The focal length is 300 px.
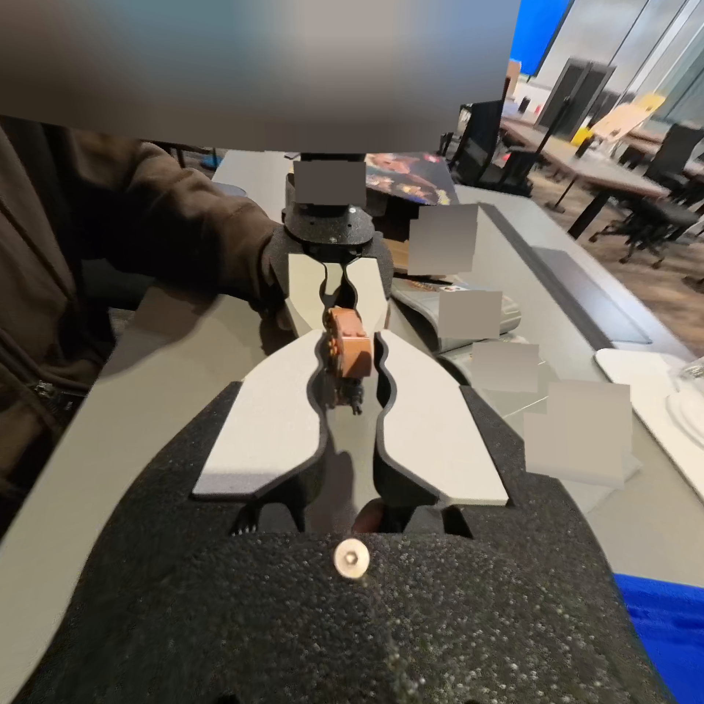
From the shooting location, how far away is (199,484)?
0.212 feet

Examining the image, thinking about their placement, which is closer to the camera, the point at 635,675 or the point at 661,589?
the point at 635,675

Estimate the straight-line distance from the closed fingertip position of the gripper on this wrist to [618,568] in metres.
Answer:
0.286

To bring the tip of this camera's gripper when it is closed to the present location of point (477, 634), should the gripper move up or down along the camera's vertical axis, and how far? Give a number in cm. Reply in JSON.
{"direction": "down", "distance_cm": 4.9}

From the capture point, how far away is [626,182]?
75.42 inches

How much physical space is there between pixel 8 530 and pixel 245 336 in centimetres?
20.4

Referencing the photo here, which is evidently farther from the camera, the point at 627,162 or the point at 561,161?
the point at 627,162

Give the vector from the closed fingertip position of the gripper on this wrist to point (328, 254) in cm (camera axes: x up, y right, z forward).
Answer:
(6.9, -1.8, 9.0)

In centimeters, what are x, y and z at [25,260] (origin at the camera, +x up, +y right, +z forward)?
(6.3, -22.4, 20.3)

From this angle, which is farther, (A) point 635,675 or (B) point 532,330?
(B) point 532,330

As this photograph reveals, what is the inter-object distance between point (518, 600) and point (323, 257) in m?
0.227

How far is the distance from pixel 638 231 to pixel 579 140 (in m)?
1.168

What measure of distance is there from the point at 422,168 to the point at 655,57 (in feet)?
23.489

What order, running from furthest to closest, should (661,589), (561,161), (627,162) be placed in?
(627,162) > (561,161) > (661,589)

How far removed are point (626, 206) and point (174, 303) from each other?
4105 mm

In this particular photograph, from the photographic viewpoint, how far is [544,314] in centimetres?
44.3

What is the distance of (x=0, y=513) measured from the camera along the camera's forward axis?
0.590ft

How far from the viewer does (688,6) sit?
4038mm

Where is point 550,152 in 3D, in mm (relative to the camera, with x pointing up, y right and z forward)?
(1374, 1369, 2037)

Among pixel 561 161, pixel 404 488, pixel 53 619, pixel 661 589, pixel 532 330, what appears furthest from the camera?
pixel 561 161

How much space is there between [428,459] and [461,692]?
0.038 metres

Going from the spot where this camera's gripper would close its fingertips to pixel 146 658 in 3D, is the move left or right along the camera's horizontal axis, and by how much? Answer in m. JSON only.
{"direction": "left", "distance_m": 0.027}

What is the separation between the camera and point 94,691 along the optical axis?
0.121 ft

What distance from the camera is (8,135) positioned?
0.206 metres

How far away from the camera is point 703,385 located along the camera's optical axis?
396mm

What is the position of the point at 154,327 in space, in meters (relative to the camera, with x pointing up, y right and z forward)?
(0.024, -0.194, 0.290)

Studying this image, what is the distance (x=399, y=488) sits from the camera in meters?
0.071
